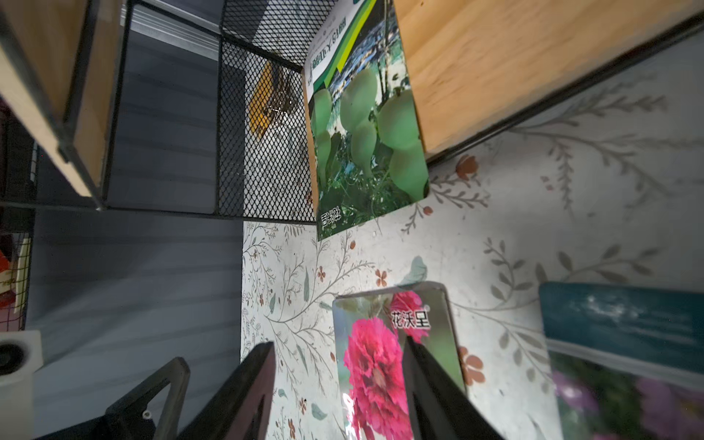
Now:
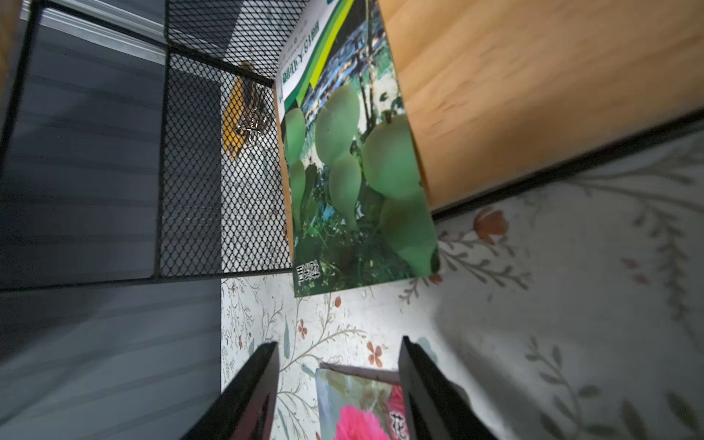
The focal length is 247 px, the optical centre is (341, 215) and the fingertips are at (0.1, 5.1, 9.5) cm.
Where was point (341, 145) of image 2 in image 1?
[362, 114]
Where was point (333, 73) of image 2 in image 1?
[356, 60]
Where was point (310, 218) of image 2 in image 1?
[333, 174]
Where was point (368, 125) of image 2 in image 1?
[383, 98]
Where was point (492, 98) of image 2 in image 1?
[468, 75]
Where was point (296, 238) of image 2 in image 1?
[321, 192]
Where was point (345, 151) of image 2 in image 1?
[364, 119]
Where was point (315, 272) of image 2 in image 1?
[337, 216]
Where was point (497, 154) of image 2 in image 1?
[469, 113]
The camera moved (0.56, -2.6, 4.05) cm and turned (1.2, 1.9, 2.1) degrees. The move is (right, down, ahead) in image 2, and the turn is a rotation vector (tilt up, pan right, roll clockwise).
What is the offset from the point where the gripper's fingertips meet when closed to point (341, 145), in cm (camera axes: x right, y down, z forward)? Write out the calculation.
Match in image 1: (362, 114)
Lens distortion: small, but non-square pixels can throw off triangulation
Estimated depth ~ 13.1 cm
Right of the camera ~ 0.0 cm
Down from the camera ~ -3.5 cm
From the fingertips = (right, down, depth) - fingertips = (0.0, -3.5, 13.1) - (0.1, 5.1, 9.5) = (-0.1, -8.6, 3.6) cm
Between the fingers? no
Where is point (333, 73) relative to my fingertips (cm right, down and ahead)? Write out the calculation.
Match in image 1: (356, 60)
Lens distortion: small
Without the rotation = (356, 60) rotated by (-1.2, -1.9, -2.1) degrees = (342, 67)
Shift in x = 342 - 333 = 9 px, too small to triangulate
Estimated depth ~ 14.2 cm
Right of the camera ~ -0.5 cm
Down from the camera ~ -7.6 cm
From the fingertips = (right, down, depth) - fingertips = (-0.5, -7.6, 14.2) - (0.1, 5.1, 9.5) = (-0.6, -12.7, 4.7) cm
Between the fingers? no
